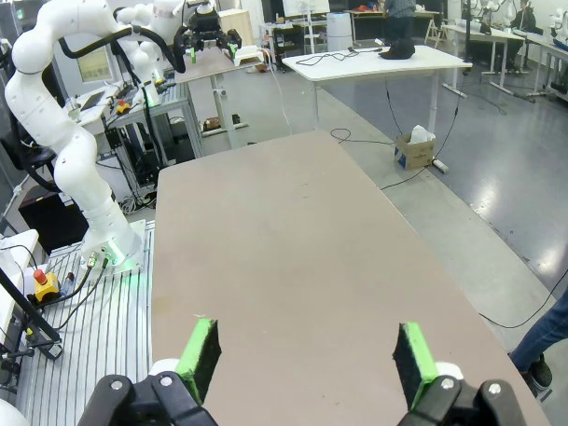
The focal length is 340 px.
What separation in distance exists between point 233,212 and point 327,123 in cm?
271.2

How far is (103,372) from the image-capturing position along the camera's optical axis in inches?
26.62

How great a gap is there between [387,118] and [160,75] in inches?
90.14

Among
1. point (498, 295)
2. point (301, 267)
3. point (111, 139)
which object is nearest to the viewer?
point (301, 267)

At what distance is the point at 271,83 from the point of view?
471.5 centimetres

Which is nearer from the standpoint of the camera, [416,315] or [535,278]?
[416,315]

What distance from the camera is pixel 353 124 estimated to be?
3.271 metres

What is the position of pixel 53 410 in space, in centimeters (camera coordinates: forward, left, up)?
(58.3, 57.9, -48.6)

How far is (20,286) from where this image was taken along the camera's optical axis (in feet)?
2.611

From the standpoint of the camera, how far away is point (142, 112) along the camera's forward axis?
218.0cm

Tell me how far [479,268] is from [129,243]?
5.940 ft

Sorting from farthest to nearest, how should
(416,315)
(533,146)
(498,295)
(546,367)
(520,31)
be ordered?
1. (520,31)
2. (533,146)
3. (498,295)
4. (546,367)
5. (416,315)

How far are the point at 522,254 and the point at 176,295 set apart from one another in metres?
2.036

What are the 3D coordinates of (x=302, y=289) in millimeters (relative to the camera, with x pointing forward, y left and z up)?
(646, -37, -151)

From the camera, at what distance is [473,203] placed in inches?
84.53

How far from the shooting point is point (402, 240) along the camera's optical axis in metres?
0.712

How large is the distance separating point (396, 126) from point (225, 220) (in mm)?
2785

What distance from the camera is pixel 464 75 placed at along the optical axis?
4434 millimetres

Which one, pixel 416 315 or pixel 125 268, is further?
pixel 125 268

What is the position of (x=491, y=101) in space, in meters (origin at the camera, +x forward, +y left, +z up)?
(3.569, -2.664, 1.470)

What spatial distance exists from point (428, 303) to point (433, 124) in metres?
2.347

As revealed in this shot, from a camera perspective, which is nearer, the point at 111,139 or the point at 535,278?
the point at 535,278

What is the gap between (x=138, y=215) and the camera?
2426 mm
